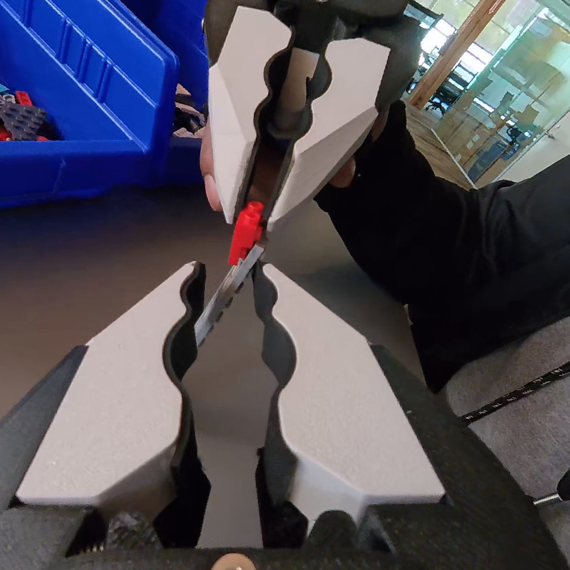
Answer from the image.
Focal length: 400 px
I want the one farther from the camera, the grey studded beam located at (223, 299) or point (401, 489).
grey studded beam located at (223, 299)
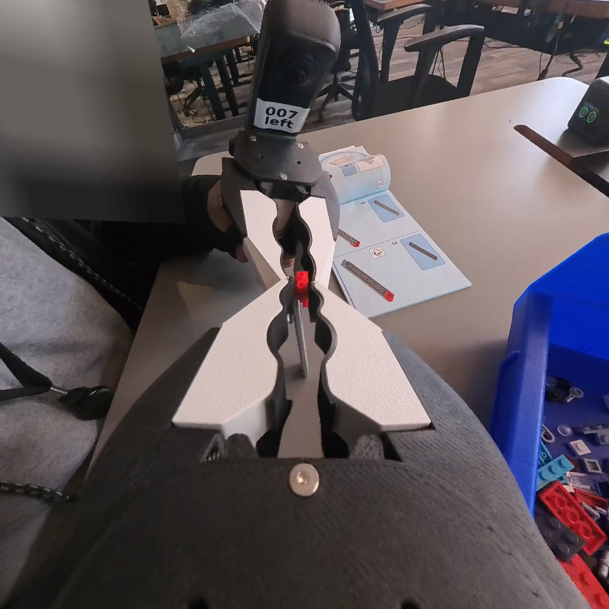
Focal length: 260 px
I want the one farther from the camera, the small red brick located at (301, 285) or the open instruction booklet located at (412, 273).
open instruction booklet
